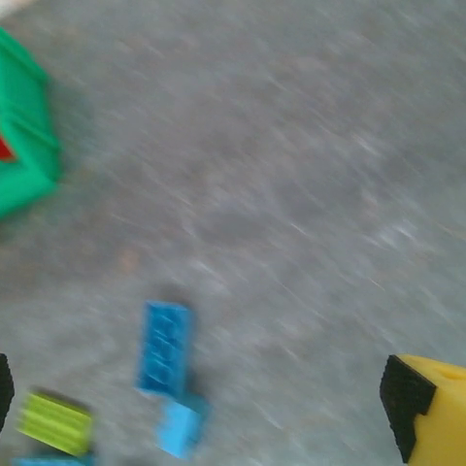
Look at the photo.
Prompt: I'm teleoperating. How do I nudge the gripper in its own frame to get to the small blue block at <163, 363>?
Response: left 0.023 m, down 0.134 m and forward 0.135 m

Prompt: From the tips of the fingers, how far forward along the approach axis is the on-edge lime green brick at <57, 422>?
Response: about 0.137 m

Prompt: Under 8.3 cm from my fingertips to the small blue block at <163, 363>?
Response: no

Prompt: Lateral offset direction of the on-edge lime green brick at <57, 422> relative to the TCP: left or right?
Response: left

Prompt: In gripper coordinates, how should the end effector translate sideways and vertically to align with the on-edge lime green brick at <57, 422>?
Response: left 0.111 m and down 0.201 m

